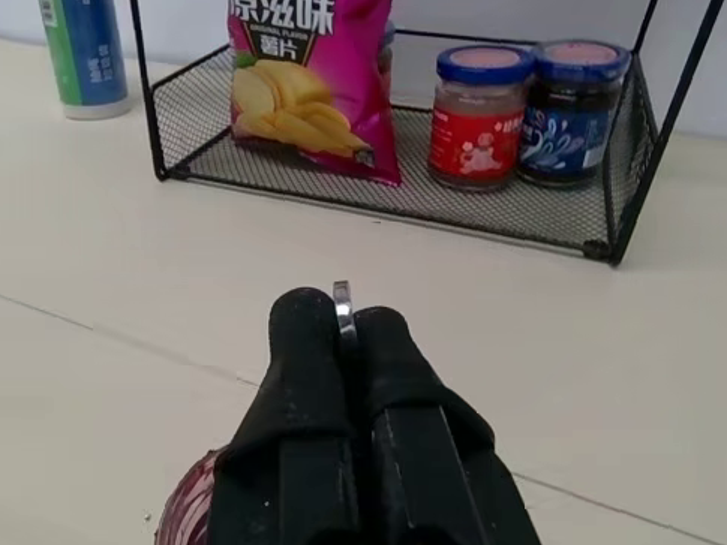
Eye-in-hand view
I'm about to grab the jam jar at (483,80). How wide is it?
5.5 cm.

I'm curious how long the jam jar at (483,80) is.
9.0 cm.

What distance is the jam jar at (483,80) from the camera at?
34.9 cm.

